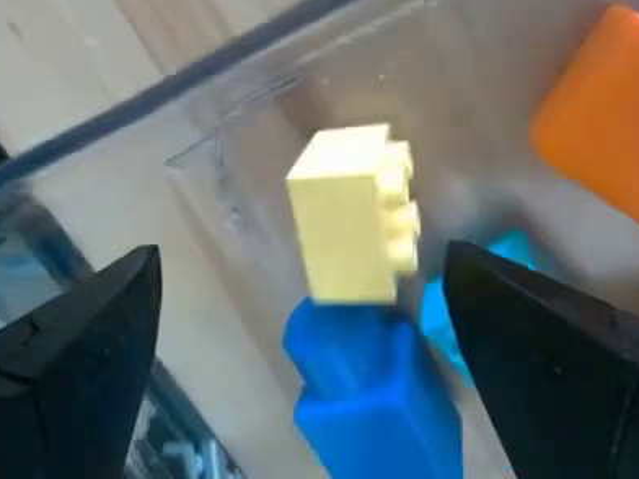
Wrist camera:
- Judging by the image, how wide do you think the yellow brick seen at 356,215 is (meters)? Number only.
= 0.027
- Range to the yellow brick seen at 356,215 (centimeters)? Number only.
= 11.3
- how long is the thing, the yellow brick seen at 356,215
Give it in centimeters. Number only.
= 4.2
